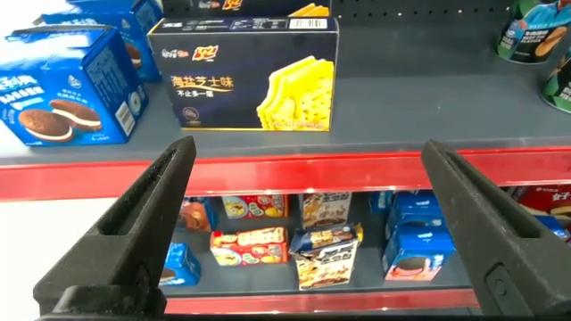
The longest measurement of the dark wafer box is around 14.6 cm.
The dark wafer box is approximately 9.8 cm in width.
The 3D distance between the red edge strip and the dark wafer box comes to 9.6 cm.
